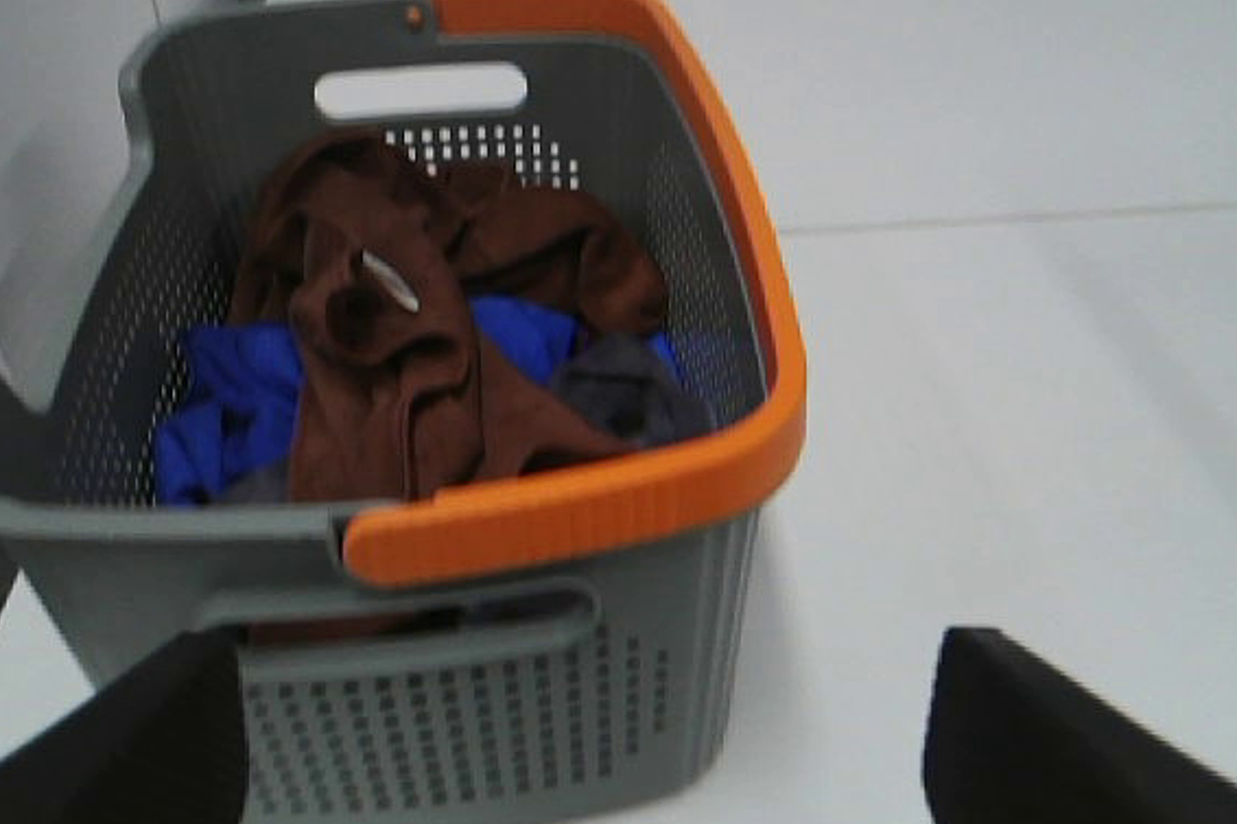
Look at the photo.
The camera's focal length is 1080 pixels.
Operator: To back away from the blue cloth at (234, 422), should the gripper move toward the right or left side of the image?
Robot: Right.
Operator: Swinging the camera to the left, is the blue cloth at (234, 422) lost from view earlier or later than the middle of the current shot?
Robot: Later.
